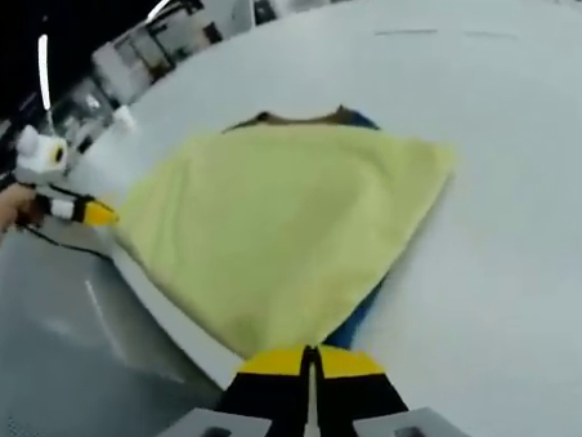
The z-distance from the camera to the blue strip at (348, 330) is 13.0 centimetres.
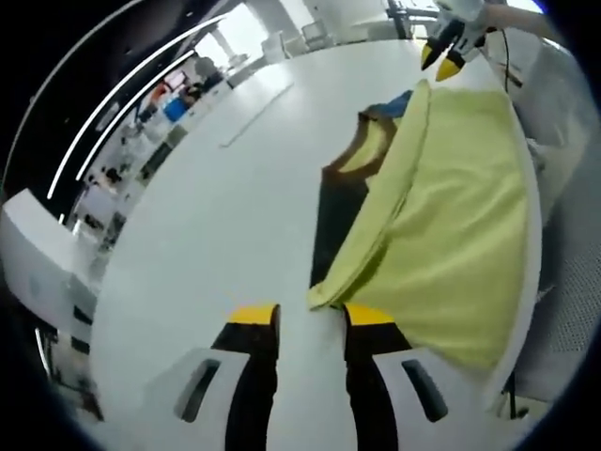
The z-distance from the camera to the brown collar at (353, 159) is 22.7 centimetres.
